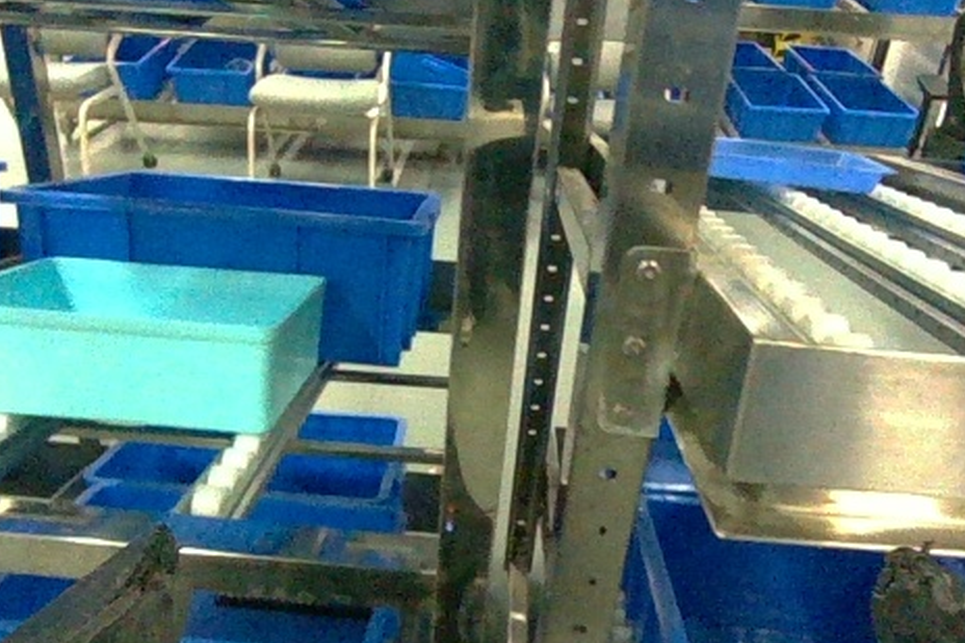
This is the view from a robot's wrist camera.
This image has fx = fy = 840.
how far forward must the claw go to be level with the steel post near column 649, row 267
Tell me briefly. Answer: 37.7cm along the approach axis.
Does reaching the steel post near column 649, row 267 mean moving the hand left or right? Tell me briefly. Answer: Right, no doubt.
